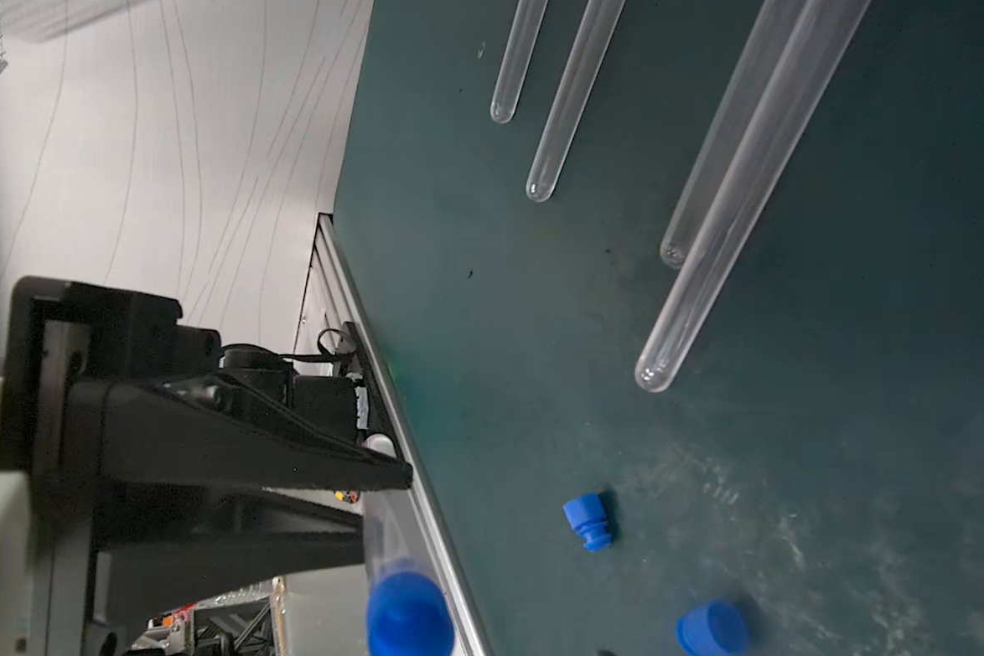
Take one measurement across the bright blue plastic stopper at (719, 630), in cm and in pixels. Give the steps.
Actual size ≈ 2.1 cm
Endpoints: (681, 646), (744, 621)
Size in the image = √((744 - 681)² + (646 - 621)²) = 68 px
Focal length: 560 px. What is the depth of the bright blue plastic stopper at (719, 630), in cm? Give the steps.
Depth = focal length · actual size / size in the image = 560 · 2.1 / 68 = 17.3 cm
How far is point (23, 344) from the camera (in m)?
0.14
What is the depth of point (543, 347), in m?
0.29
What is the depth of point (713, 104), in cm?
20.5
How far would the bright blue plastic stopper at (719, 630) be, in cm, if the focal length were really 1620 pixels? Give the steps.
Depth = focal length · actual size / size in the image = 1620 · 2.1 / 68 = 50.0 cm
